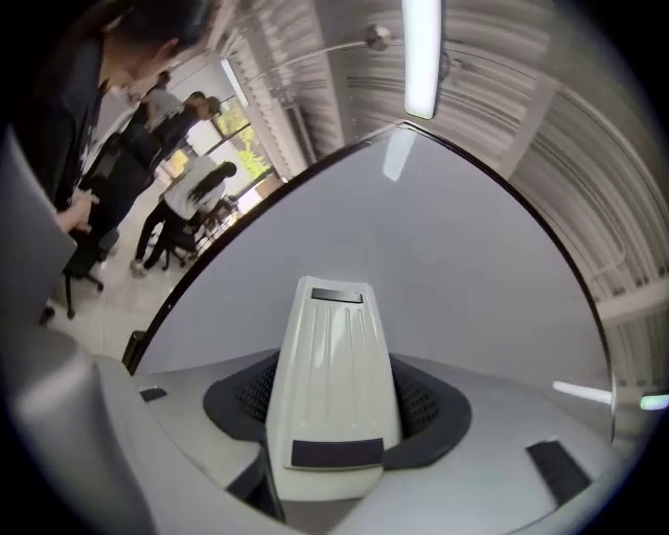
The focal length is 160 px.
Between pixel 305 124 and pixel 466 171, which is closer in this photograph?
pixel 466 171

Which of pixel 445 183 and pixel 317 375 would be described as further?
pixel 445 183

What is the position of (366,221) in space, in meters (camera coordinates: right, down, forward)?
(0.026, -0.042, 0.133)

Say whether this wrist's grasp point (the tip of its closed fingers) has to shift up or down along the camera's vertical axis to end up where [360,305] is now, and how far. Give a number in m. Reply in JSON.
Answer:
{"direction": "up", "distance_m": 0.028}

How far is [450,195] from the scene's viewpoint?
13.0 cm

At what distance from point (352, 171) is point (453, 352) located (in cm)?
19.1

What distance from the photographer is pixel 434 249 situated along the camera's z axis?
0.12 m

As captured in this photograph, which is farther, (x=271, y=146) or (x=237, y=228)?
(x=271, y=146)

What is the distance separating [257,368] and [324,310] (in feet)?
0.17

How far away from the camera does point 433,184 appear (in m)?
0.14

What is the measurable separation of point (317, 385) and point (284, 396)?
1.8cm

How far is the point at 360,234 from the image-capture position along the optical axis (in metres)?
0.13

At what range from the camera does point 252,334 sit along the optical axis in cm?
11.4

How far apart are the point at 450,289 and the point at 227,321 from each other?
187mm

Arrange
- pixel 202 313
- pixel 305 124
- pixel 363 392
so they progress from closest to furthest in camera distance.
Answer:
pixel 363 392 → pixel 202 313 → pixel 305 124

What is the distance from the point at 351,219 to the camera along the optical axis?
0.445 feet

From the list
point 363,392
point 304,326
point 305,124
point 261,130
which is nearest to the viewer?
point 363,392

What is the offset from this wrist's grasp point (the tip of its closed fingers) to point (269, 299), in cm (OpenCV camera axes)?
(-4.8, -2.8, 1.6)

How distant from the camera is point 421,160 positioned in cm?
15.1

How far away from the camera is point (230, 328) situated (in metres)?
0.12

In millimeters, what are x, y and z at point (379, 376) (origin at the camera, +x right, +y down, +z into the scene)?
(24, 60, 76)

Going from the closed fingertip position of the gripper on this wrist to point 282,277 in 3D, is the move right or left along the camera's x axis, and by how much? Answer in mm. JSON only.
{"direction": "left", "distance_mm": 38}

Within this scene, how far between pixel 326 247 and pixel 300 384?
99 millimetres

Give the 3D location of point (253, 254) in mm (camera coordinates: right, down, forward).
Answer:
(-79, -14, 139)

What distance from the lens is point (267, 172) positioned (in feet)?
11.47

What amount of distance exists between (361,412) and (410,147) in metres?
0.26

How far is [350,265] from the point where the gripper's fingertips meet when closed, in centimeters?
6.0
